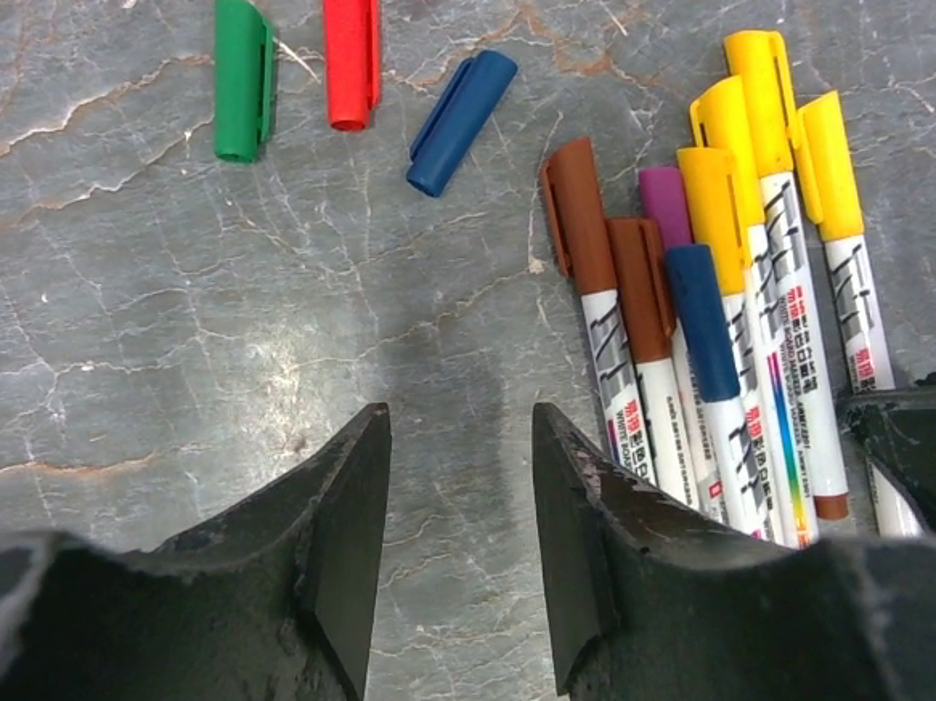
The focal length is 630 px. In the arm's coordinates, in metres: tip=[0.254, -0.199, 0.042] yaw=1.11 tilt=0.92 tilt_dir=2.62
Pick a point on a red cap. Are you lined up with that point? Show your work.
Red cap: pixel (350, 45)
Going straight down, the gripper lands at: (451, 409)
Offset right in the picture ≈ -0.028 m
Offset up in the picture ≈ 0.097 m
Picture right, in the arm's axes = (cos(yaw), sin(yaw)) = (cos(1.11), sin(1.11)) = (0.445, 0.896)
Picture up, in the arm's axes = (-sin(yaw), cos(yaw)) = (-0.896, 0.445)
Move = offset right × picture right + offset up × picture up = -0.028 × (0.445, 0.896) + 0.097 × (-0.896, 0.445) = (-0.099, 0.018) m
New position = tip + move = (0.254, -0.199) + (-0.099, 0.018) = (0.155, -0.181) m
Distance to move = √((-0.099)² + 0.018²) = 0.101 m
Lined up (within 0.02 m)? 0.101 ≥ 0.02, so no
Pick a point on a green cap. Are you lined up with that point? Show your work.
Green cap: pixel (243, 77)
Going straight down, the gripper lands at: (451, 409)
Offset right in the picture ≈ -0.056 m
Offset up in the picture ≈ 0.087 m
Picture right, in the arm's axes = (cos(yaw), sin(yaw)) = (cos(1.11), sin(1.11)) = (0.445, 0.896)
Picture up, in the arm's axes = (-sin(yaw), cos(yaw)) = (-0.896, 0.445)
Move = offset right × picture right + offset up × picture up = -0.056 × (0.445, 0.896) + 0.087 × (-0.896, 0.445) = (-0.103, -0.011) m
New position = tip + move = (0.254, -0.199) + (-0.103, -0.011) = (0.151, -0.210) m
Distance to move = √((-0.103)² + (-0.011)²) = 0.104 m
Lined up (within 0.02 m)? 0.104 ≥ 0.02, so no
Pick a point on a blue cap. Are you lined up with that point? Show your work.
Blue cap: pixel (461, 100)
Going straight down, the gripper lands at: (451, 409)
Offset right in the picture ≈ 0.001 m
Offset up in the picture ≈ 0.083 m
Picture right, in the arm's axes = (cos(yaw), sin(yaw)) = (cos(1.11), sin(1.11)) = (0.445, 0.896)
Picture up, in the arm's axes = (-sin(yaw), cos(yaw)) = (-0.896, 0.445)
Move = offset right × picture right + offset up × picture up = 0.001 × (0.445, 0.896) + 0.083 × (-0.896, 0.445) = (-0.074, 0.038) m
New position = tip + move = (0.254, -0.199) + (-0.074, 0.038) = (0.180, -0.161) m
Distance to move = √((-0.074)² + 0.038²) = 0.083 m
Lined up (within 0.02 m)? 0.083 ≥ 0.02, so no
